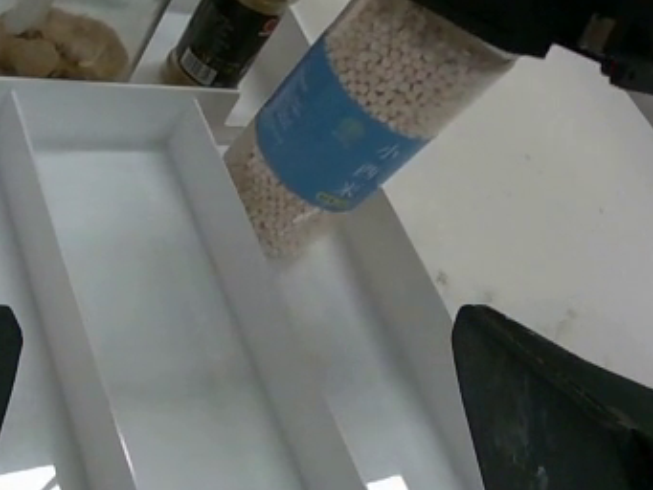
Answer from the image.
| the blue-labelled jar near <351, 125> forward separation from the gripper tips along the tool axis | 12.3 centimetres. |
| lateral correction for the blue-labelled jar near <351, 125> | Right. |
